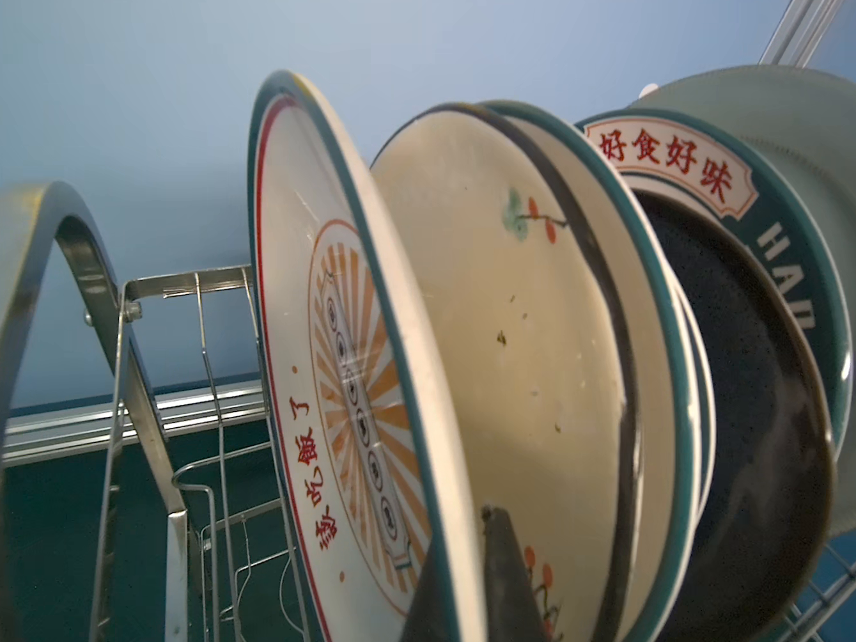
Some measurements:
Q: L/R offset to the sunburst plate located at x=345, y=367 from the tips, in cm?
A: Measured sideways from the fingers, the position of the sunburst plate located at x=345, y=367 is 4 cm to the left.
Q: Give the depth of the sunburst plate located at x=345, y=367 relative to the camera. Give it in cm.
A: The distance from the camera to the sunburst plate located at x=345, y=367 comes out to 16 cm.
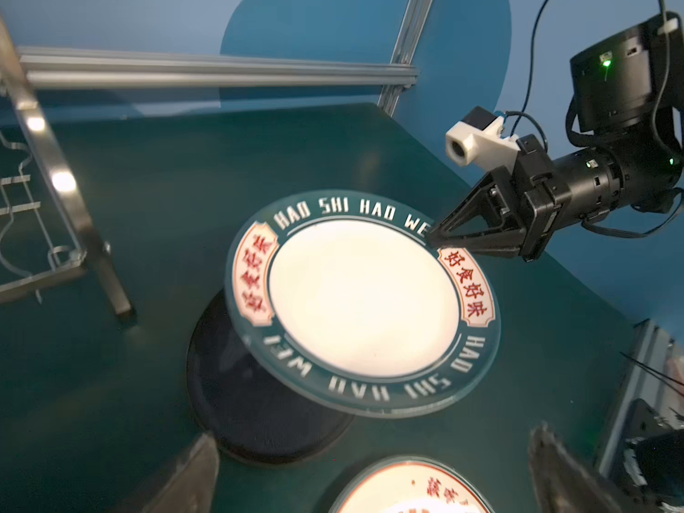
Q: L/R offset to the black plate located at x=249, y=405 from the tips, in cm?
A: Measured sideways from the fingers, the position of the black plate located at x=249, y=405 is 11 cm to the left.
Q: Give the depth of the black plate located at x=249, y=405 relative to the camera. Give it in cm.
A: The distance from the camera to the black plate located at x=249, y=405 comes out to 27 cm.
